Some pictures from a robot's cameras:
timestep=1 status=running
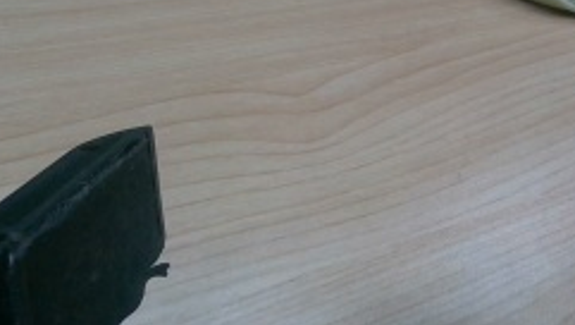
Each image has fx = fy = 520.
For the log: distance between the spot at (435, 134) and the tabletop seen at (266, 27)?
approximately 9.4 cm
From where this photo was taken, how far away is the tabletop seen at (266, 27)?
approximately 22.9 cm
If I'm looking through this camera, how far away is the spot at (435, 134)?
approximately 17.7 cm
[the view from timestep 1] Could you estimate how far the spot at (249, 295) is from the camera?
approximately 13.9 cm
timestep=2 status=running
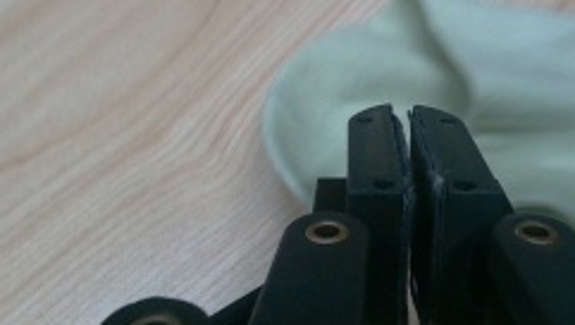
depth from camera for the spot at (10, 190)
approximately 15.7 cm
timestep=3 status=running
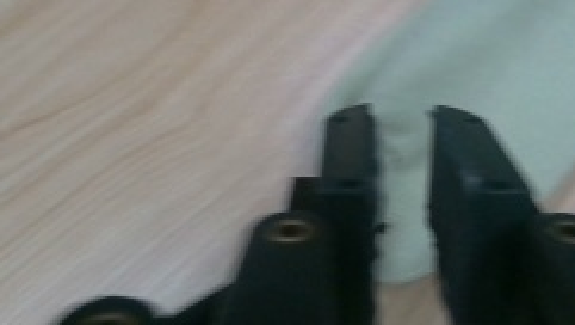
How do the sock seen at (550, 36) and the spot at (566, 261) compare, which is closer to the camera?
the spot at (566, 261)
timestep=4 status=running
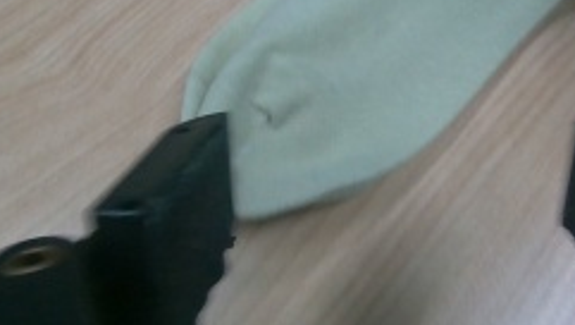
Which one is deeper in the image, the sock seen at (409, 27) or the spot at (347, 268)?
the sock seen at (409, 27)
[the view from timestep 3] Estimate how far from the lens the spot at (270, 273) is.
approximately 6.8 cm
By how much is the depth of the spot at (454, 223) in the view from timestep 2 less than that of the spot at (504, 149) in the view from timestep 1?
9.9 cm
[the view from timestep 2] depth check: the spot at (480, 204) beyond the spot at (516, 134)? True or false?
false
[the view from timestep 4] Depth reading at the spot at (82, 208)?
approximately 15.8 cm
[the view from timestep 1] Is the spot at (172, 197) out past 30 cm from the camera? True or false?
false
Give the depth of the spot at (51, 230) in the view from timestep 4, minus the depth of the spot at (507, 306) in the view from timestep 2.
8.9 cm
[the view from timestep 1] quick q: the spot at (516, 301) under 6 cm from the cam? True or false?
false
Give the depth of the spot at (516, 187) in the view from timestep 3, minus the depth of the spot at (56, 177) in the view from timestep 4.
-8.6 cm
